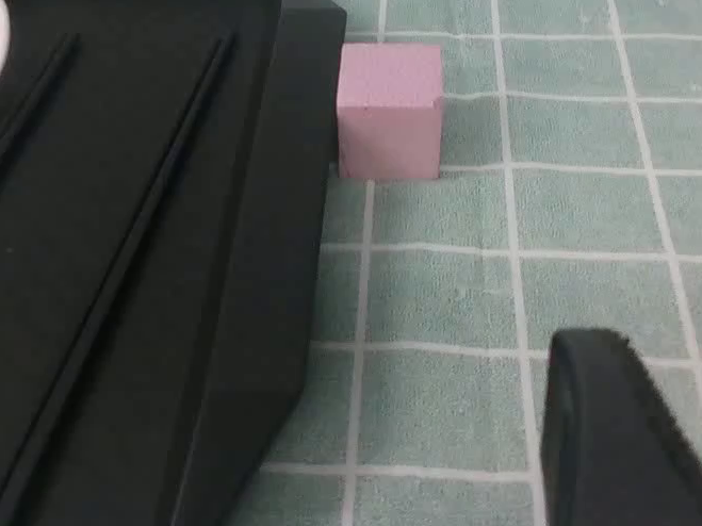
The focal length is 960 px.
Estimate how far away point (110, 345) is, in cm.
28.3
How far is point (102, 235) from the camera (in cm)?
31.5
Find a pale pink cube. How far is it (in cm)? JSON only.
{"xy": [389, 110], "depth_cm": 31.2}
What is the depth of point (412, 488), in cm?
24.4
